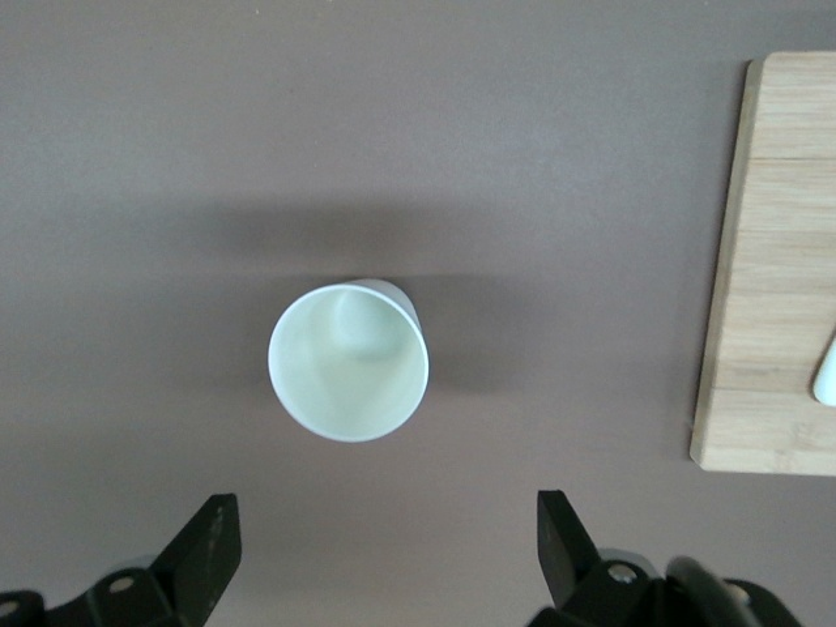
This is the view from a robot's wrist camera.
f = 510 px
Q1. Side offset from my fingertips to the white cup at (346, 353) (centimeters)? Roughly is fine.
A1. Left by 3 centimeters

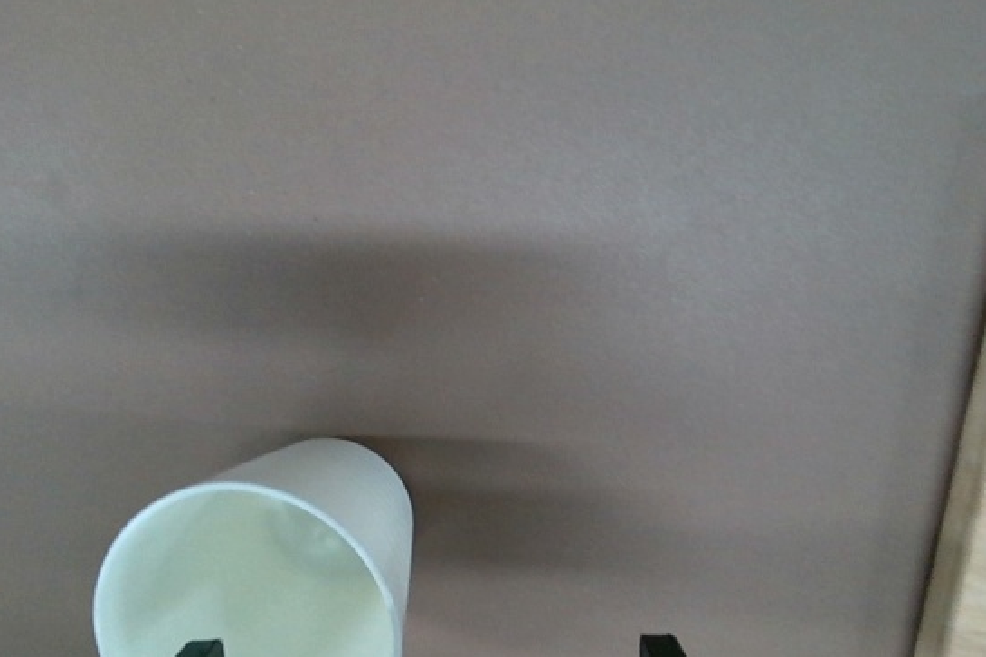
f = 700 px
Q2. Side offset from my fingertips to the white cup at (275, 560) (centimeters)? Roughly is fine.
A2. Left by 6 centimeters

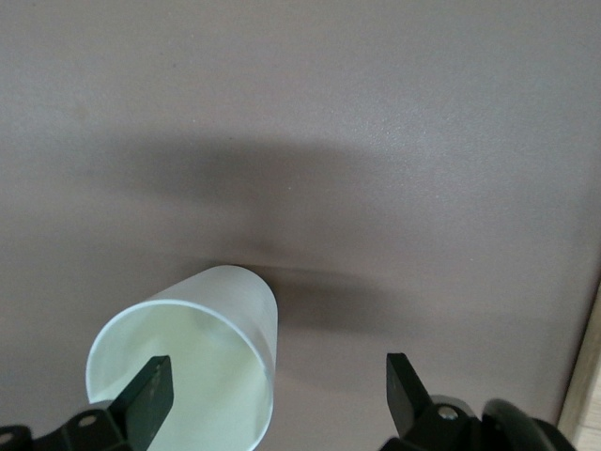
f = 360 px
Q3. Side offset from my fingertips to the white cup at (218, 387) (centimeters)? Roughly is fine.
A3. Left by 3 centimeters

